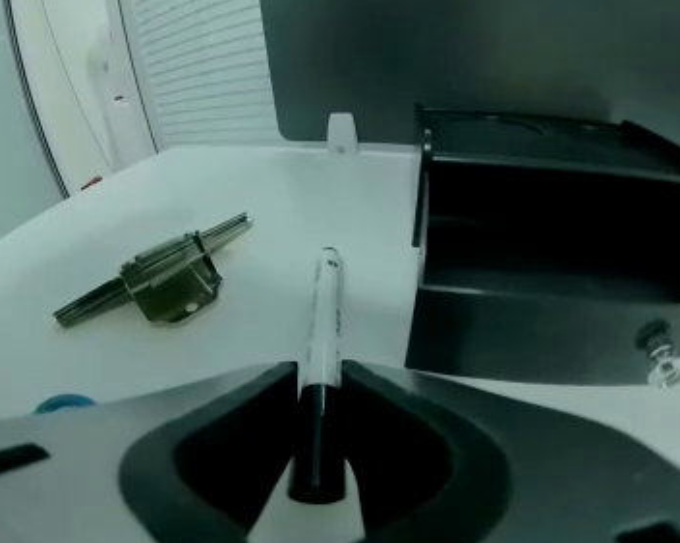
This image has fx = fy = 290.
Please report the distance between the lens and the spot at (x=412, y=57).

about 277mm

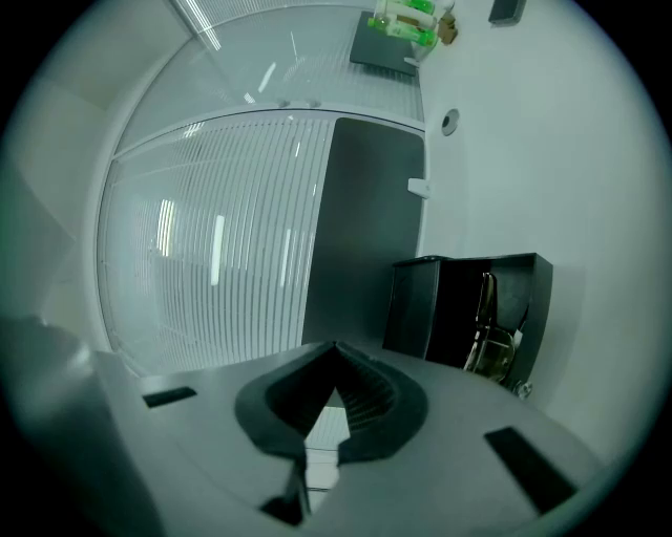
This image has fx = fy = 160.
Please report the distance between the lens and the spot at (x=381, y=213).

about 339mm

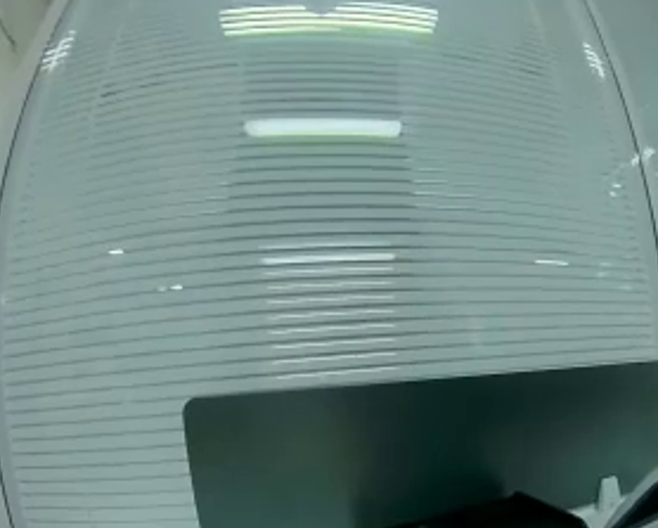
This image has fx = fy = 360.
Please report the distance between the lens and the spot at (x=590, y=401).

about 433mm

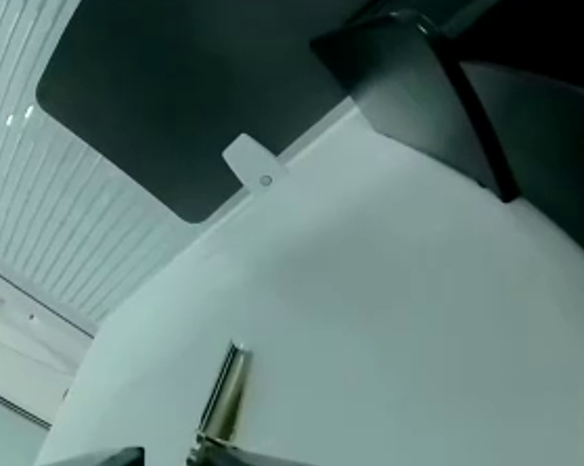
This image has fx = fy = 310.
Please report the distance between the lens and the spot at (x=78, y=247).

about 400mm

